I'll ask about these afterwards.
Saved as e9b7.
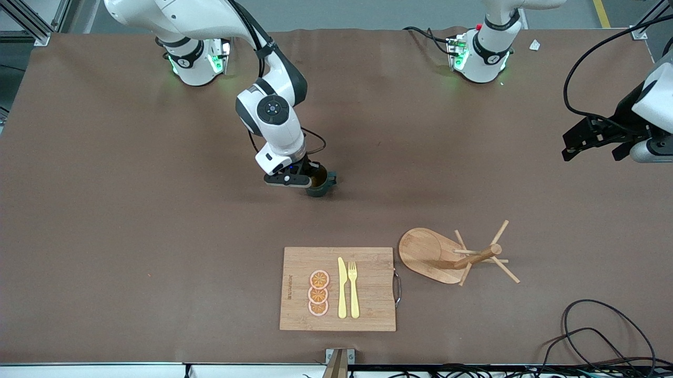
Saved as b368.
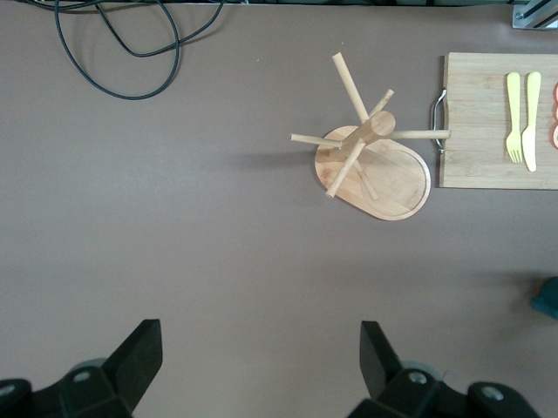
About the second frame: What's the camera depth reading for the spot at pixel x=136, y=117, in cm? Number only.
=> 61.2
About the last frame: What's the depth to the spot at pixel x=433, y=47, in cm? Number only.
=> 60.6
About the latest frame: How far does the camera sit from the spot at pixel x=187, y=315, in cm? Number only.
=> 63.5
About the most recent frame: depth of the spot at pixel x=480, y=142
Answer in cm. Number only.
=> 60.1
